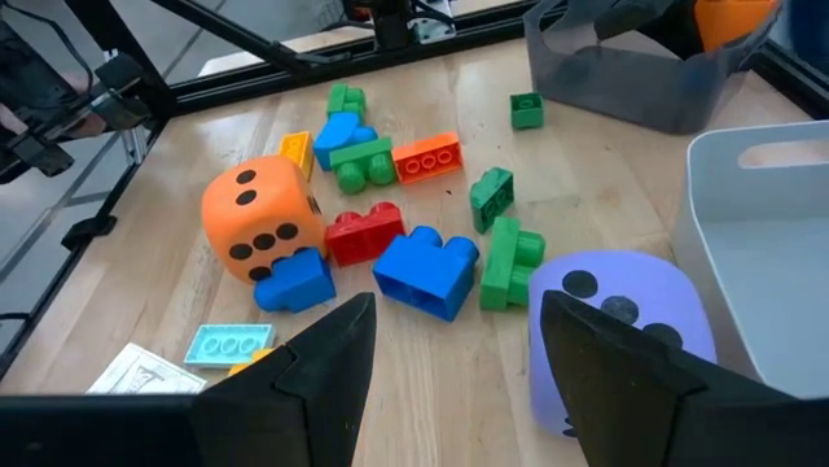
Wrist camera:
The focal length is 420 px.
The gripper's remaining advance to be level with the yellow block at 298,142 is 37.5 cm.
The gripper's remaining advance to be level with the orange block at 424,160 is 30.8 cm.
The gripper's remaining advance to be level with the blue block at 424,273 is 17.5 cm.
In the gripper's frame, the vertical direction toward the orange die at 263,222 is down.
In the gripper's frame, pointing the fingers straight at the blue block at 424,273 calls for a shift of 0.5 cm to the left and 7.5 cm down.
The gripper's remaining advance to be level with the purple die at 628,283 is 9.2 cm.
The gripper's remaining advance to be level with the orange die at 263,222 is 19.8 cm.
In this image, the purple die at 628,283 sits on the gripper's right.
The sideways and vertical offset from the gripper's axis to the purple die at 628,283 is 9.6 cm to the right and 4.1 cm down.
